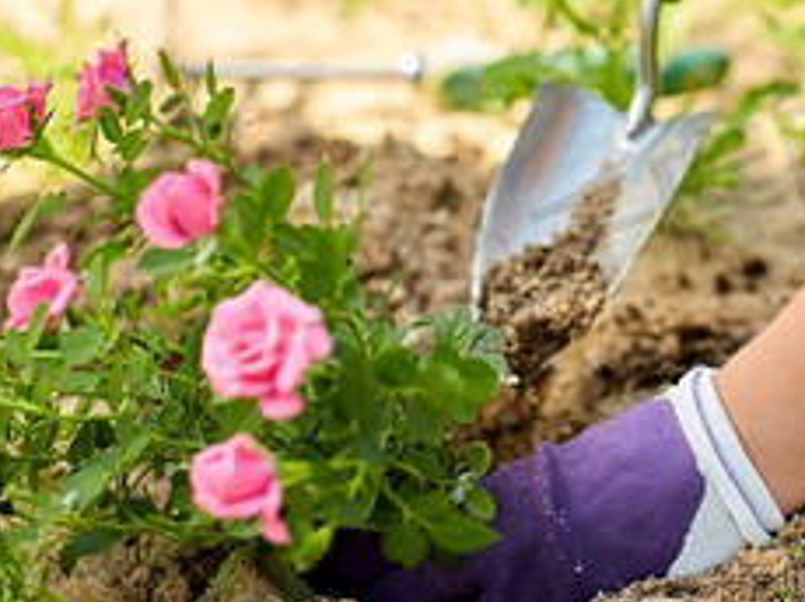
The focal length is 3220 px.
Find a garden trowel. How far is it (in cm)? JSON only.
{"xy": [600, 134], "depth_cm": 150.5}
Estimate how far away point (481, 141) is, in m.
1.694
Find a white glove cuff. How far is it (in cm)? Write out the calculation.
Location: (722, 477)
Edges: (701, 369), (733, 554)
Apparent size = √((733 − 701)² + (554 − 369)²) = 188 px
True size ≈ 7.5 cm
Depth = focal length × true size ÷ apparent size = 3220 × 7.5 ÷ 188 = 128.5 cm
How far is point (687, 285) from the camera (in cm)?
155.3
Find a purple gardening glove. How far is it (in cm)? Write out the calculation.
Location: (582, 523)
Edges: (327, 593), (747, 460)
Apparent size = √((747 − 327)² + (593 − 460)²) = 441 px
True size ≈ 17.6 cm
Depth = focal length × true size ÷ apparent size = 3220 × 17.6 ÷ 441 = 128.5 cm
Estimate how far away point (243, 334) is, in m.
1.146
